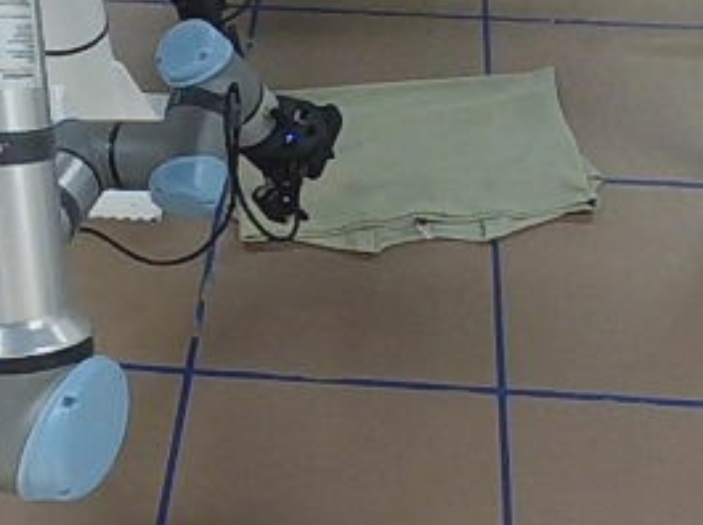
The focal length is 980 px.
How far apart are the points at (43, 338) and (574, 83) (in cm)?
116.0
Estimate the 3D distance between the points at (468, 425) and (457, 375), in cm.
7.9
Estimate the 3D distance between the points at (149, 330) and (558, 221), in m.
0.599
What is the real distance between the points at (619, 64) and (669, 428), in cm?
73.1
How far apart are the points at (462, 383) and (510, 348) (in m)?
0.085
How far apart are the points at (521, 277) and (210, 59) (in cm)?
54.8
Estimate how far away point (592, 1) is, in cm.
172.7
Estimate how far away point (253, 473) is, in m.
1.164
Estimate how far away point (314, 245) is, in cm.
138.0
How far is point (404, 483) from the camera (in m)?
1.157
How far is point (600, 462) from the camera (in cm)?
118.1
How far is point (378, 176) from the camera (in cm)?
144.9
